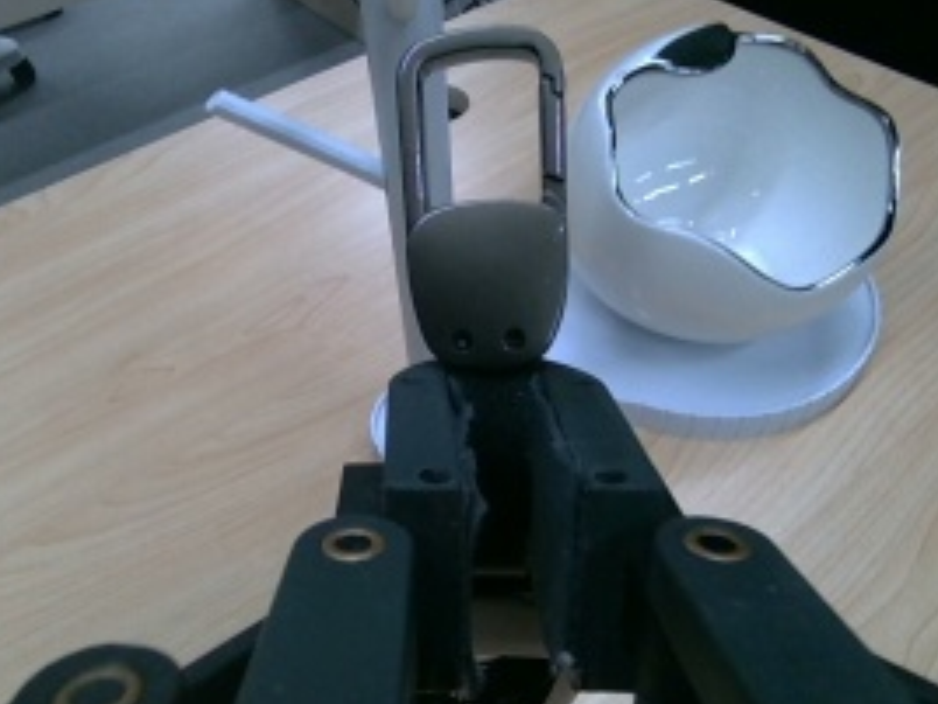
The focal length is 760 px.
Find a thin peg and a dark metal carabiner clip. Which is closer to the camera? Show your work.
Thin peg: at (285, 127), depth ≈ 20.5 cm
Dark metal carabiner clip: at (484, 225), depth ≈ 11.0 cm
Comparison: 11.0 < 20.5
Closer: dark metal carabiner clip
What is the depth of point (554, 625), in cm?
8.7
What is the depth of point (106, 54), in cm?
180.0
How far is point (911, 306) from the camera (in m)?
0.359
